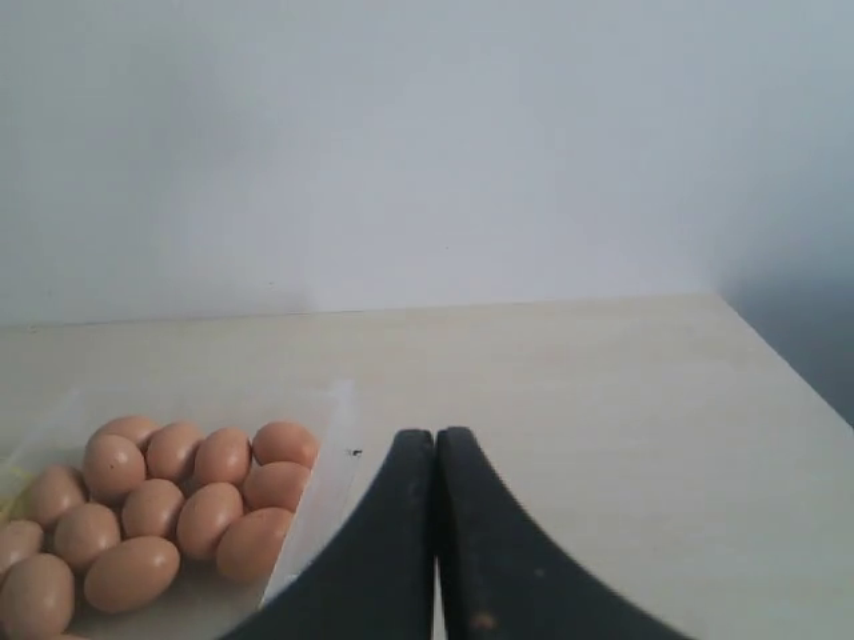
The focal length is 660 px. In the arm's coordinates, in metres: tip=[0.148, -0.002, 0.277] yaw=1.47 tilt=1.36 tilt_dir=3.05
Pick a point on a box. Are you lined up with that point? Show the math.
Box: pixel (203, 606)
Going straight down, the gripper lands: below the image
Offset right in the image ≈ -0.148 m
Offset up in the image ≈ 0.184 m
Image right, in the arm's axes = (cos(yaw), sin(yaw)) = (cos(1.47), sin(1.47)) = (0.101, 0.995)
Image up, in the arm's axes = (-sin(yaw), cos(yaw)) = (-0.995, 0.101)
Move = offset right * image right + offset up * image up = -0.148 * (0.101, 0.995) + 0.184 * (-0.995, 0.101) = (-0.198, -0.129) m
Goal = tip + move = (0.148, -0.002) + (-0.198, -0.129) = (-0.050, -0.131) m
Length of the move = sqrt((-0.198)^2 + (-0.129)^2) = 0.236 m
Lined up (within 0.02 m)? 0.236 >= 0.02, so no
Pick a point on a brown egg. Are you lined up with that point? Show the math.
Brown egg: pixel (138, 570)
Going straight down, the gripper lands: below the image
Offset right in the image ≈ -0.181 m
Offset up in the image ≈ 0.181 m
Image right, in the arm's axes = (cos(yaw), sin(yaw)) = (cos(1.47), sin(1.47)) = (0.101, 0.995)
Image up, in the arm's axes = (-sin(yaw), cos(yaw)) = (-0.995, 0.101)
Move = offset right * image right + offset up * image up = -0.181 * (0.101, 0.995) + 0.181 * (-0.995, 0.101) = (-0.198, -0.162) m
Goal = tip + move = (0.148, -0.002) + (-0.198, -0.162) = (-0.050, -0.164) m
Length of the move = sqrt((-0.198)^2 + (-0.162)^2) = 0.256 m
Lined up (within 0.02 m)? 0.256 >= 0.02, so no
